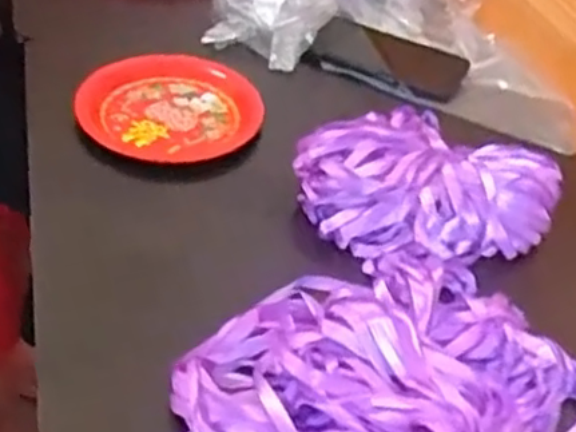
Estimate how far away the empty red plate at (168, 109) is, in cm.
77.3
